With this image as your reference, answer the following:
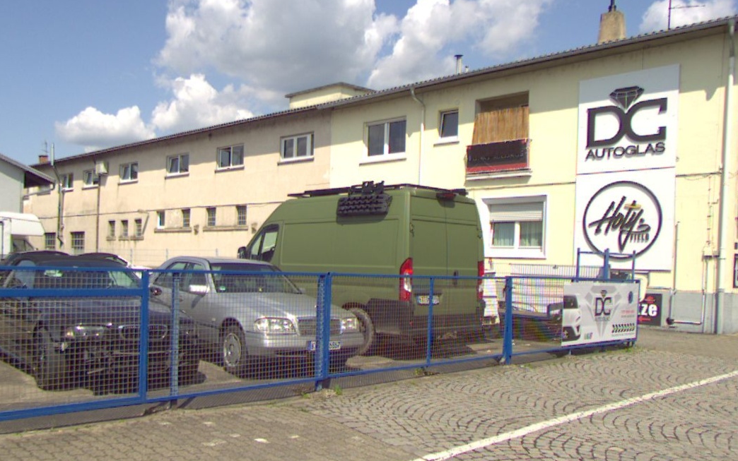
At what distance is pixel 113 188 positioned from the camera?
37.5 meters

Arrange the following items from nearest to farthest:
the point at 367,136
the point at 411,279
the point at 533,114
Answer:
the point at 411,279
the point at 533,114
the point at 367,136

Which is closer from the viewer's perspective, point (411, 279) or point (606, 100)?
point (411, 279)

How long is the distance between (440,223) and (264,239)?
3.36 meters

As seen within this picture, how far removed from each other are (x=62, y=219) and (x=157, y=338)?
126ft

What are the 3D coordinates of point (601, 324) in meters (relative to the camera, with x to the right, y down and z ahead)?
(3.92, 1.58, 12.88)

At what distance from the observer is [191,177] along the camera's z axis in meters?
32.8

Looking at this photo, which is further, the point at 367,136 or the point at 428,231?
the point at 367,136

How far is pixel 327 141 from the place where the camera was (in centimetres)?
2719

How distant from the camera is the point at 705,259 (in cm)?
1882

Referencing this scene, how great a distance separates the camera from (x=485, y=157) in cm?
2255

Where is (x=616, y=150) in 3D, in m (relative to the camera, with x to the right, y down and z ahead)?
(6.44, -2.01, 20.27)

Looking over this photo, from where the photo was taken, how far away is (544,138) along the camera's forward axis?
70.9 feet

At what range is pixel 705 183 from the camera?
18.9 meters

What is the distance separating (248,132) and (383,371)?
22.5 meters

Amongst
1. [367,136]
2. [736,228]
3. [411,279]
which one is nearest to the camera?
[411,279]

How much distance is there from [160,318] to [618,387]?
5785 mm

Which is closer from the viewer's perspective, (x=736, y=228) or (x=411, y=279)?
(x=411, y=279)

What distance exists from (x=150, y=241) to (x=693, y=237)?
24872 mm

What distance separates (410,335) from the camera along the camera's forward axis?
35.0ft

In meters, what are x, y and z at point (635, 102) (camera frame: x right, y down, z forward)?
(6.79, -3.18, 20.04)

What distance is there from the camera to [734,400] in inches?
336

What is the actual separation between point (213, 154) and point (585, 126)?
668 inches
